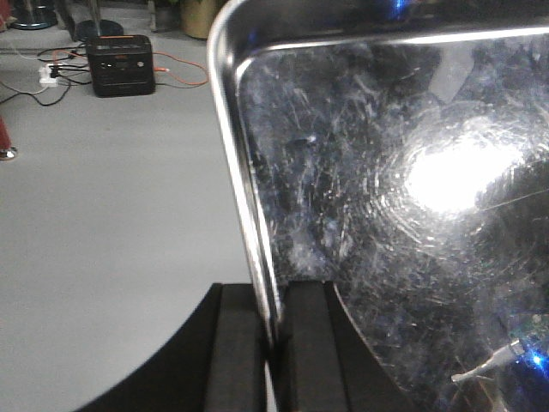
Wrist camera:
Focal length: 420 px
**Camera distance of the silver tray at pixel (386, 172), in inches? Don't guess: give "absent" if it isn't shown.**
6.3 inches

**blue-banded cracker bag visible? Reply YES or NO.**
NO

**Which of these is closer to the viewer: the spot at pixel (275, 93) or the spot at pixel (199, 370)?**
The spot at pixel (199, 370)

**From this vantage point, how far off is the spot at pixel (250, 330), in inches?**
3.8 inches

